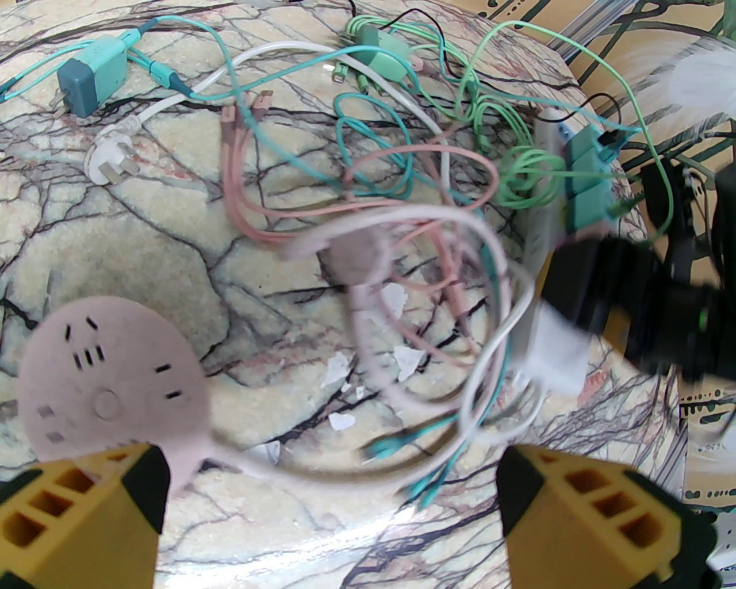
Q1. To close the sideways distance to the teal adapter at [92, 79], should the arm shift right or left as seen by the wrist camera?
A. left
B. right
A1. A. left

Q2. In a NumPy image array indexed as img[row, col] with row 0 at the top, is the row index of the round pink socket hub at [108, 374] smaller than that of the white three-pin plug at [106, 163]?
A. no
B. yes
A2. A. no

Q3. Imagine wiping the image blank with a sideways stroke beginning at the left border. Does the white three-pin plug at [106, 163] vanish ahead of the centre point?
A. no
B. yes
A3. B. yes

